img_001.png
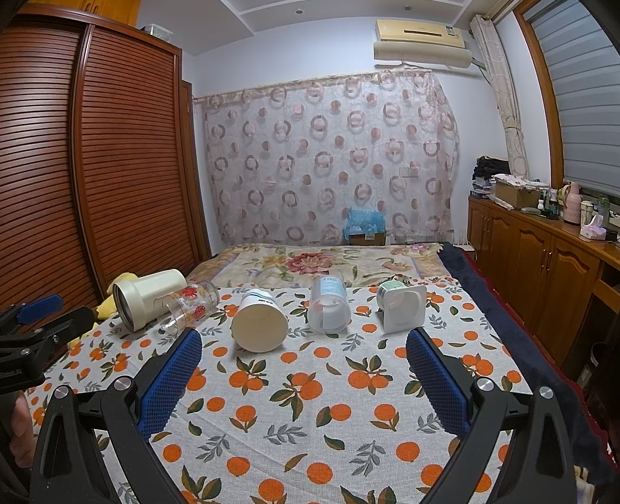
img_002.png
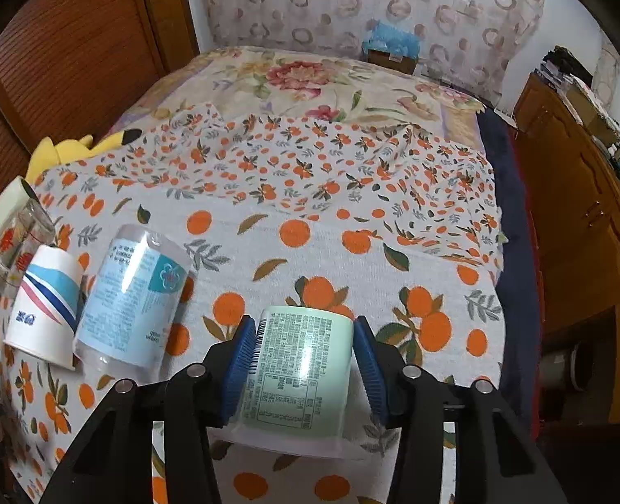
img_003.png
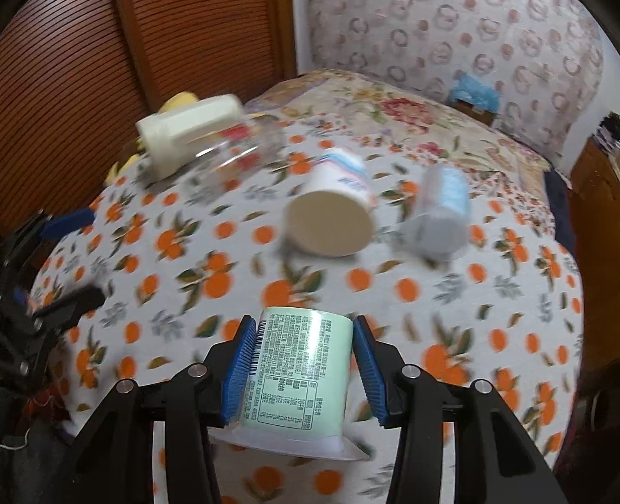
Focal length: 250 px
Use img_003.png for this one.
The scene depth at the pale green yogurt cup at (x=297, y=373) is 0.090 m.
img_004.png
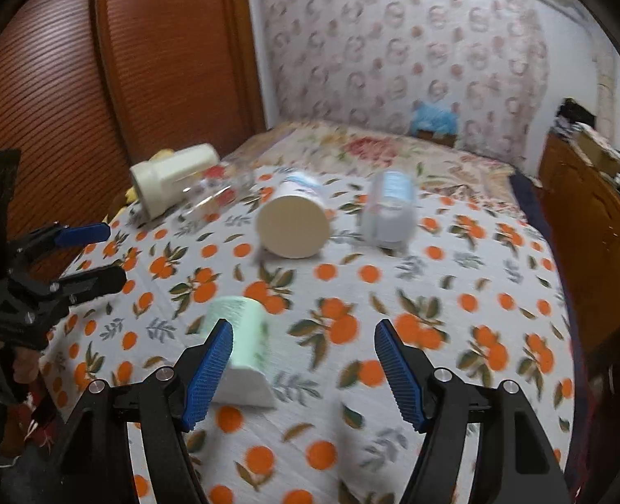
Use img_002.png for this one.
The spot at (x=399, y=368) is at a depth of 0.079 m.
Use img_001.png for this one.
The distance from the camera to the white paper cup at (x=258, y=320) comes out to 0.299 m.
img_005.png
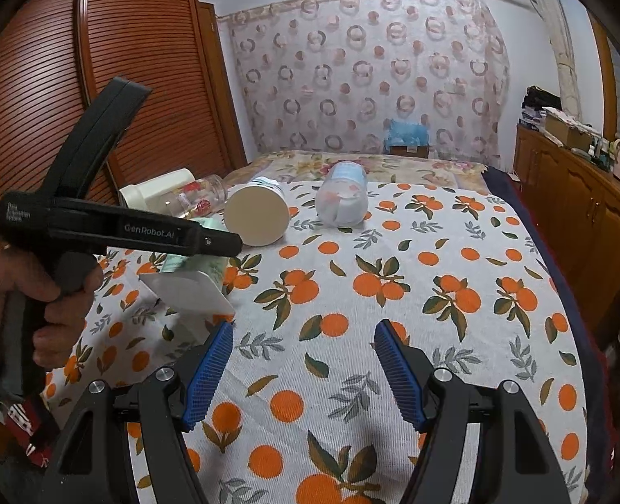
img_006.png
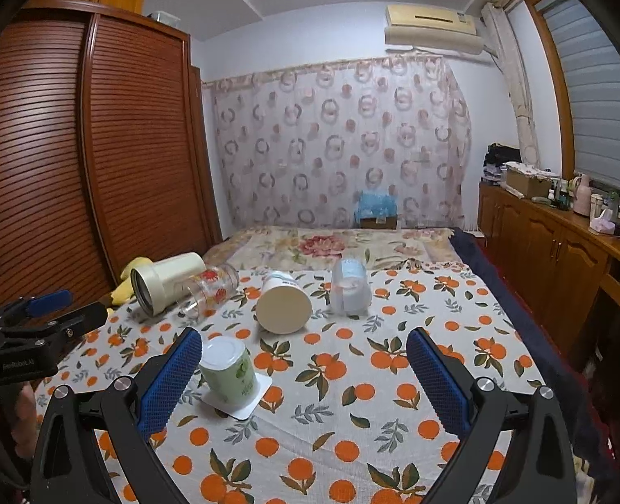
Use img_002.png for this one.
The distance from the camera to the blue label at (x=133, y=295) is 0.102 m.
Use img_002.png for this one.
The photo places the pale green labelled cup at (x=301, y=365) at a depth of 0.093 m.
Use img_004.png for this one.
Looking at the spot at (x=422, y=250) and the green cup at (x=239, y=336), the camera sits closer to the green cup at (x=239, y=336).
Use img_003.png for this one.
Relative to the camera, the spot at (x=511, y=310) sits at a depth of 0.181 m.
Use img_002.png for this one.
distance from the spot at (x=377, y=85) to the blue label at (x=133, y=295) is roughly 1.010 m
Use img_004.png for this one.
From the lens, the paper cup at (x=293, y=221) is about 0.231 m away.
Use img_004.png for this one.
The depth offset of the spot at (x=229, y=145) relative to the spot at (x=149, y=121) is 0.477 m.
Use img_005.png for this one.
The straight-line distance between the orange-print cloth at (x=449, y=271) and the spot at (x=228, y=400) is 0.212 m.
